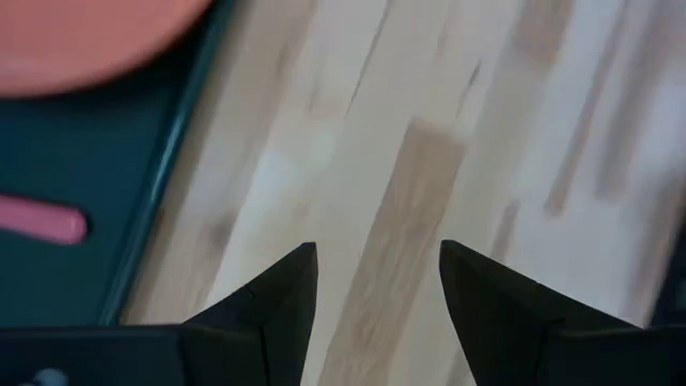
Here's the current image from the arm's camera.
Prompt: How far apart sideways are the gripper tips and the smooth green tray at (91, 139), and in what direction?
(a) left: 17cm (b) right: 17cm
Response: a

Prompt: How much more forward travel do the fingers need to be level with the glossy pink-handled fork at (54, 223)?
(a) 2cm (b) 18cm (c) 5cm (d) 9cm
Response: d

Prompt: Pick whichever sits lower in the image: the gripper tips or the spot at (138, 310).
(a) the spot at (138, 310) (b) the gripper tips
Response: a

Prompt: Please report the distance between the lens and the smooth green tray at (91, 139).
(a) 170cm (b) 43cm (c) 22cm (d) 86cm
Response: c

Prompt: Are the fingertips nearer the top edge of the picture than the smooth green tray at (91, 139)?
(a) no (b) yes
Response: a

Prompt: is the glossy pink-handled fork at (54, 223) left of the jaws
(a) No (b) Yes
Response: b

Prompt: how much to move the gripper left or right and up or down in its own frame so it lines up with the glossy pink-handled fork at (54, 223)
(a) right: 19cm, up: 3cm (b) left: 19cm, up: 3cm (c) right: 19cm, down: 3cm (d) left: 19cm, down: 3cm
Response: d

